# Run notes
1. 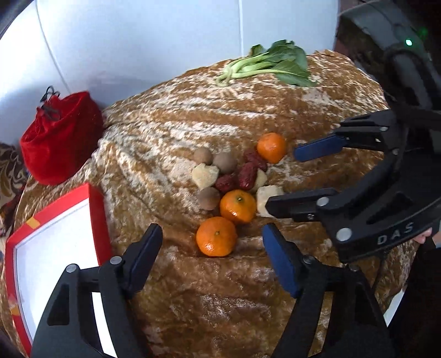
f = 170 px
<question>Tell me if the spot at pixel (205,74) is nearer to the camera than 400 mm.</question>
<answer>Yes.</answer>
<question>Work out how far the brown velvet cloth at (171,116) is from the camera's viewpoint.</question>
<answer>Somewhere near 221 mm.</answer>
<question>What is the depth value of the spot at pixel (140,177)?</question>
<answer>About 176 mm from the camera.</answer>
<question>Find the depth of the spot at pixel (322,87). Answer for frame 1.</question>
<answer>Somewhere near 236 mm.</answer>
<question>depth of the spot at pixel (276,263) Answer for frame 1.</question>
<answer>Roughly 82 mm from the viewpoint.</answer>
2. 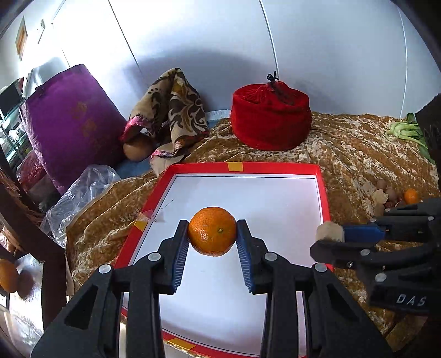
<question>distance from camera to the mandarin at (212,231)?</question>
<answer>I'd estimate 103 mm.</answer>
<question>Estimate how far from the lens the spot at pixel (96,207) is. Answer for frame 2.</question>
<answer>The camera is 265 mm from the spot at pixel (96,207).</answer>
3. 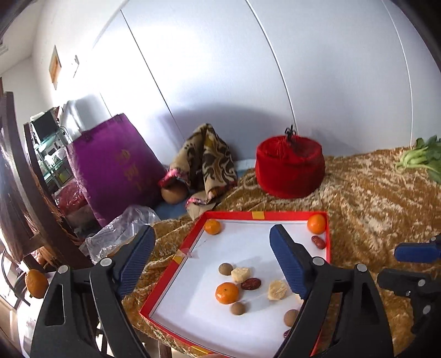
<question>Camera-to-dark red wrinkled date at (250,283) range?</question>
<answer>208 mm, roughly.</answer>
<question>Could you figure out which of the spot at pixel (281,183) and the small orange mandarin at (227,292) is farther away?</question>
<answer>It's the spot at pixel (281,183).</answer>
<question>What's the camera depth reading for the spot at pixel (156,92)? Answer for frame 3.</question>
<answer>That's 516 mm.</answer>
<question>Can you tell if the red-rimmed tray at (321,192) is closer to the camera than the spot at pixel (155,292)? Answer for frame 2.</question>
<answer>No.</answer>
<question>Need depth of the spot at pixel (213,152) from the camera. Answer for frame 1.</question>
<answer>It's 196 mm away.</answer>
